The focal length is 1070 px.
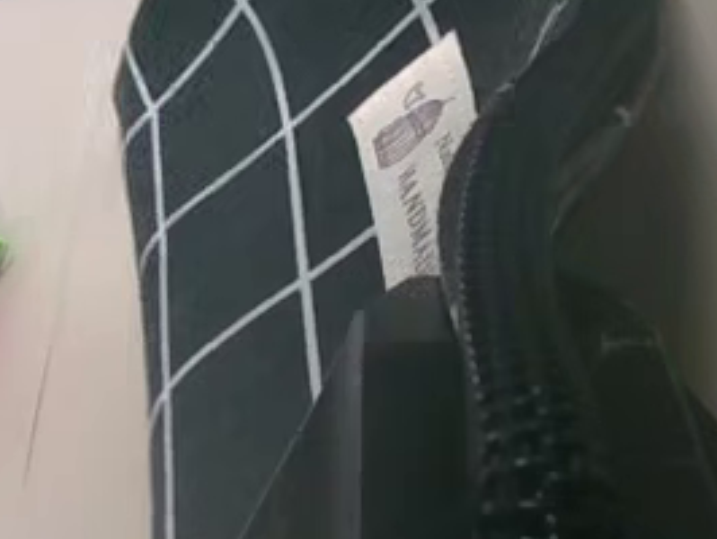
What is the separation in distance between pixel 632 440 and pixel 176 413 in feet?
0.437

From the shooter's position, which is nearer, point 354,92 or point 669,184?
point 669,184

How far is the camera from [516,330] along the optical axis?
72 mm

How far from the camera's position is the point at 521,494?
0.204ft

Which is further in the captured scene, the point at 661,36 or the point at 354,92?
the point at 354,92

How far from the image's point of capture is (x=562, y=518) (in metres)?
0.061

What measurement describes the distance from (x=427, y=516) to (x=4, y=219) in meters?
0.394

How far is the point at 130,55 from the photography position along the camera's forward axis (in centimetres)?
25.2

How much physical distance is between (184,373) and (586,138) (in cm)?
10.3

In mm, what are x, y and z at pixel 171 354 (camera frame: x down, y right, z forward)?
(16, -35, 202)

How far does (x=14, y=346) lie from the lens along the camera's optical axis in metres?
0.355

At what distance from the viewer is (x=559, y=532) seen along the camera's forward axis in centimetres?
6.1

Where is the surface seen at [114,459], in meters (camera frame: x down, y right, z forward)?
(0.044, -0.057, 0.249)

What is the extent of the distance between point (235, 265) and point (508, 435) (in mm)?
127

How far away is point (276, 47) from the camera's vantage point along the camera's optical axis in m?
0.196

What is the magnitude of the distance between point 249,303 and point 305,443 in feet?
0.364

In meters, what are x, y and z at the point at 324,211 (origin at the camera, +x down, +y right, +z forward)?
(-0.009, -0.005, 0.167)

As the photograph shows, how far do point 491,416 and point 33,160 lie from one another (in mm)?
383

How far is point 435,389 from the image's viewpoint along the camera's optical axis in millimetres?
70

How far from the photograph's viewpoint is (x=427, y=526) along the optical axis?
0.203ft
